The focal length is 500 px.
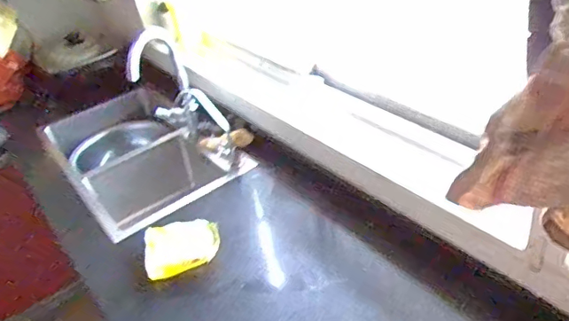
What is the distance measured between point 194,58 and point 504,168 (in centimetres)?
122.9

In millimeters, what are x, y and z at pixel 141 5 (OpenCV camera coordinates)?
(-452, -488, 1575)

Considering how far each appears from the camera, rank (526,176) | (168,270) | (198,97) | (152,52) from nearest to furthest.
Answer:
(526,176) < (168,270) < (198,97) < (152,52)

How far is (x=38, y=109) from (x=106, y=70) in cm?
31.5

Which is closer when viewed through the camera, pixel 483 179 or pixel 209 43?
pixel 483 179

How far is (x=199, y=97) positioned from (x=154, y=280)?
1.634 feet

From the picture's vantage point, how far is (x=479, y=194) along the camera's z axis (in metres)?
0.452

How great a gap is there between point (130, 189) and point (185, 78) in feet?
1.331

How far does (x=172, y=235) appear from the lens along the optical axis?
106.8 cm

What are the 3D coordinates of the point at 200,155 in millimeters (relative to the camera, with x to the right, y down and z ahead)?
(-251, -15, 1497)

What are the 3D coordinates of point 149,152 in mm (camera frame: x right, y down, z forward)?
(-398, -25, 1469)

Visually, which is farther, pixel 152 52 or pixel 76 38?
pixel 76 38

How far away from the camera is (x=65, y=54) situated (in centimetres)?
180.1

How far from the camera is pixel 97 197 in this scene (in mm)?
1431

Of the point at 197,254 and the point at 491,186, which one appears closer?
the point at 491,186

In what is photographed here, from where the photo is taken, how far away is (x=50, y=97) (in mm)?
1903

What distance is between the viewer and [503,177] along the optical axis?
41.7 cm

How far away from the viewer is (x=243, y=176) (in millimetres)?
1317

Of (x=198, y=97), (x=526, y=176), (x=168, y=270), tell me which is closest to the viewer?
(x=526, y=176)

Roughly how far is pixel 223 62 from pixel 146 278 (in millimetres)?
813

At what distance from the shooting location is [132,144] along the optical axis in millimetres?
1639

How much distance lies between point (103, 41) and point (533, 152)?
1.790 metres

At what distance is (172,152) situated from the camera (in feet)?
4.894
